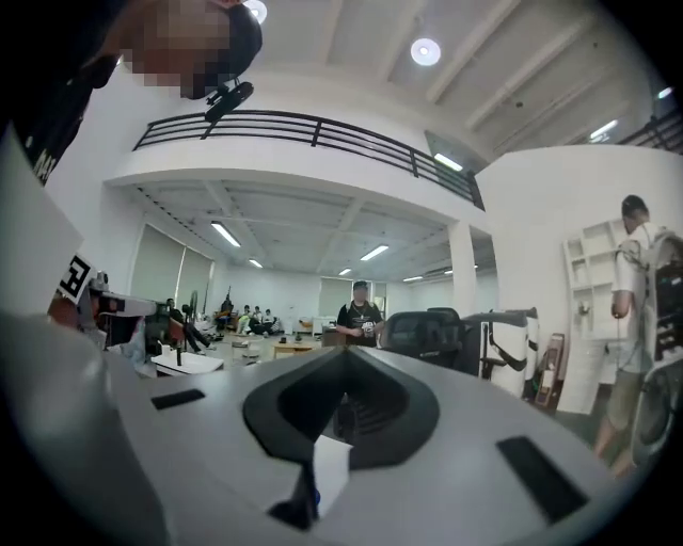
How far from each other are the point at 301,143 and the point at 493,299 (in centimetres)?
573.8

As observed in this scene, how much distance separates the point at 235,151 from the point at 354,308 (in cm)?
230.8

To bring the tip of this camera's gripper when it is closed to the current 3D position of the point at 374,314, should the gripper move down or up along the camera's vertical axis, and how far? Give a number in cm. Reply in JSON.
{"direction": "down", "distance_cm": 56.0}

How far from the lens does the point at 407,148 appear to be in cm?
216.2

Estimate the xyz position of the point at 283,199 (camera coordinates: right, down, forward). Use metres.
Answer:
(-0.942, -1.016, 2.189)

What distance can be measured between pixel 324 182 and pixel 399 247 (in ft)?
9.202

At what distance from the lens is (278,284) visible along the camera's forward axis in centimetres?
594.2

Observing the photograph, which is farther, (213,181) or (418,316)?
(213,181)

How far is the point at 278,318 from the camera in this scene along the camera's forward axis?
5.647m

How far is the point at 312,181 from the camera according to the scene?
149.4 cm

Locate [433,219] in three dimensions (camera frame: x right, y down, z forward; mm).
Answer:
(1213, -685, 2030)

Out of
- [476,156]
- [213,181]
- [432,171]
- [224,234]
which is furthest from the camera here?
[476,156]

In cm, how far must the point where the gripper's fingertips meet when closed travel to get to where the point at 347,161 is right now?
195.9

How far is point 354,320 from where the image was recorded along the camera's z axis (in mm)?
2005

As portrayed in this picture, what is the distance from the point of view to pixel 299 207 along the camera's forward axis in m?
2.394

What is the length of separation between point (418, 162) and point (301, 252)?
357.7 cm

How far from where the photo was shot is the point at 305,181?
1492 mm

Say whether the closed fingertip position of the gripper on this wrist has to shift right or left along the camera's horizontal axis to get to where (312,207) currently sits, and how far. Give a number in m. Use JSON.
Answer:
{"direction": "left", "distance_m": 0.535}

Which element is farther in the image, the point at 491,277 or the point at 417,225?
the point at 491,277

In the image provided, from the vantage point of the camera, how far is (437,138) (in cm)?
350.8

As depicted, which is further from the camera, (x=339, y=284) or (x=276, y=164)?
(x=339, y=284)

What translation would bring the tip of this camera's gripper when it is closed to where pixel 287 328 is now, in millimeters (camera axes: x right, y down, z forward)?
(-2258, 2281, 5616)

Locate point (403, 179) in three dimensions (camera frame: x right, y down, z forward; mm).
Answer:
(717, -1113, 1805)

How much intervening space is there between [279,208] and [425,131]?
3858 mm

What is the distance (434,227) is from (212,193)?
142.57 inches

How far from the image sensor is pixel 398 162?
6.899 feet

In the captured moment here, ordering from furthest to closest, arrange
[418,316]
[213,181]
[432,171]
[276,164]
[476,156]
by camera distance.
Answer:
[476,156] > [432,171] > [213,181] > [276,164] > [418,316]
